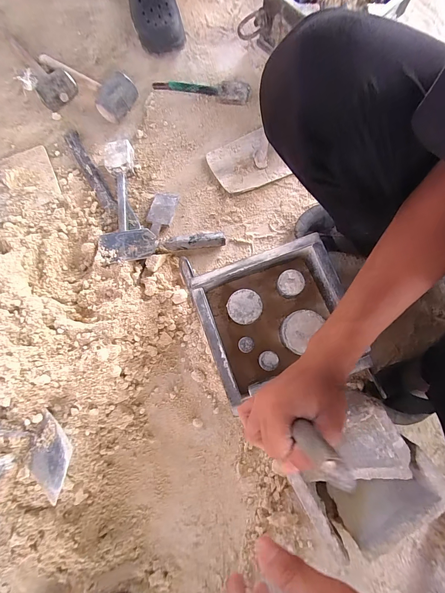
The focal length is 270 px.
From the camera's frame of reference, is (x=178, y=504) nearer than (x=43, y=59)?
Yes

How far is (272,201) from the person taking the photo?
0.63m

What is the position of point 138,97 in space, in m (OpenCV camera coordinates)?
(-0.210, -0.495, 0.683)

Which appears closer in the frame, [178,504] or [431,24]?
[178,504]

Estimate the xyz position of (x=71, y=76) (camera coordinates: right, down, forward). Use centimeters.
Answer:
(-36.4, -53.3, 66.4)

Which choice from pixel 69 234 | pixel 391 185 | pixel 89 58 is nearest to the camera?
pixel 391 185

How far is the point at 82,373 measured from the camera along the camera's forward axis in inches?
20.01

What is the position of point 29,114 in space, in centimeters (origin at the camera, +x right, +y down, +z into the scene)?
(-48.3, -45.6, 68.6)

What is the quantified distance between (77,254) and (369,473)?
0.70 metres

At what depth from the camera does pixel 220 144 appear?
65.1 centimetres

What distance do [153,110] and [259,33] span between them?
12.12 inches

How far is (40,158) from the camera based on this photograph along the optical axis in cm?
66.4

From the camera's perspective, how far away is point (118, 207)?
61.6cm

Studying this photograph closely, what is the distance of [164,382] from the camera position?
566 mm

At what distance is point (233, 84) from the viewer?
664 mm

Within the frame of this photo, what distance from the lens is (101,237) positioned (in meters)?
0.58

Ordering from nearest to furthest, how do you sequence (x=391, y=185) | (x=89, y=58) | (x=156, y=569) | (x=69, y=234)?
(x=391, y=185) → (x=156, y=569) → (x=69, y=234) → (x=89, y=58)

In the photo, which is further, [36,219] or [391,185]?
[36,219]

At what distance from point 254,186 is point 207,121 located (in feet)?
0.68

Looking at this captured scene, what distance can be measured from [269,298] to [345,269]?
0.670 feet

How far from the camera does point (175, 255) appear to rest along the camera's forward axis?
601 mm

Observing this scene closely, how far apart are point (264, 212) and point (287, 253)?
185mm

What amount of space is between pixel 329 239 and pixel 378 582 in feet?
2.13
